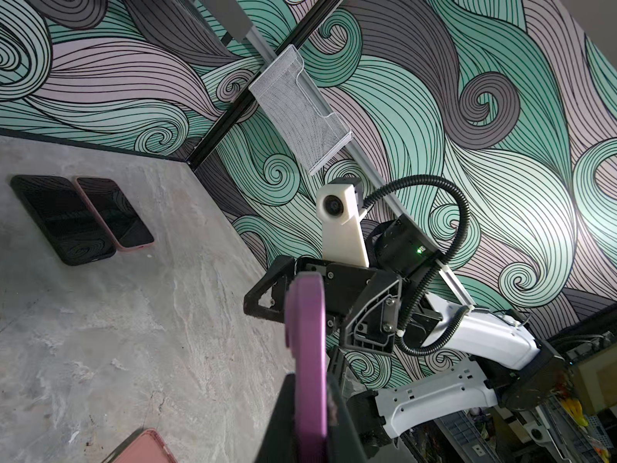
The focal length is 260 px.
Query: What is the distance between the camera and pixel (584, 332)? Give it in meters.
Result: 0.637
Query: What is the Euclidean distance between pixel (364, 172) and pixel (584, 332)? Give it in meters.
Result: 0.663
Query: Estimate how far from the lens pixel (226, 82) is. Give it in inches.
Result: 28.3
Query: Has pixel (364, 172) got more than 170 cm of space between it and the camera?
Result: no
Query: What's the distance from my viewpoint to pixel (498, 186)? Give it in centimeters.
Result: 66.2
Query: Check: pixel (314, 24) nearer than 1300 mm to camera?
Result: yes
